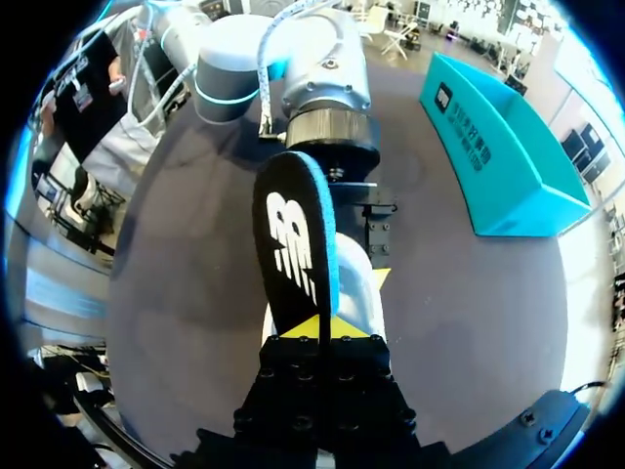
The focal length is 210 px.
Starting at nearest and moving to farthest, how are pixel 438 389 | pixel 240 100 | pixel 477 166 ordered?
pixel 438 389 → pixel 240 100 → pixel 477 166

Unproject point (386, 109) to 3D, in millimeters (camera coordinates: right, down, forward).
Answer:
(124, -270, 352)

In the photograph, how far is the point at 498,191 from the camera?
0.636ft

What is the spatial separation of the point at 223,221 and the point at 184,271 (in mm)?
91

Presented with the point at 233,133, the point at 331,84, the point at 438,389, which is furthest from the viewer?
the point at 233,133

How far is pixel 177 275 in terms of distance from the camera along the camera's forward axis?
23.0 cm

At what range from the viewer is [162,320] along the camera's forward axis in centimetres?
20.5

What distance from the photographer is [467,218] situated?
261 mm

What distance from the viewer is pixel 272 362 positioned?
7.4 centimetres

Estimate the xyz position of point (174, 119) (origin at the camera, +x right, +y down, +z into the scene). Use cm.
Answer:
(-42.3, -33.6, 38.0)

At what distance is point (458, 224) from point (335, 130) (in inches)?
9.59

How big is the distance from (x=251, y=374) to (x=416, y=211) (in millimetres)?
296

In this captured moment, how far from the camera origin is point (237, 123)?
0.34 meters

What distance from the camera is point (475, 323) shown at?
20.6cm

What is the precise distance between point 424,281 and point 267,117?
0.26 meters

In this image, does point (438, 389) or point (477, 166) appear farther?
point (477, 166)

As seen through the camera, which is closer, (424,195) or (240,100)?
(240,100)

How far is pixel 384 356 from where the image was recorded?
75 millimetres

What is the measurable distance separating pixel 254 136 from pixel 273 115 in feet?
0.22

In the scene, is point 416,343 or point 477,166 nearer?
point 416,343

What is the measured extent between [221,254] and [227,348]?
119 mm

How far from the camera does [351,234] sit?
25.1 centimetres

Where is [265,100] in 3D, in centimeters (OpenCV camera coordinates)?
(-6.3, -14.5, 17.0)
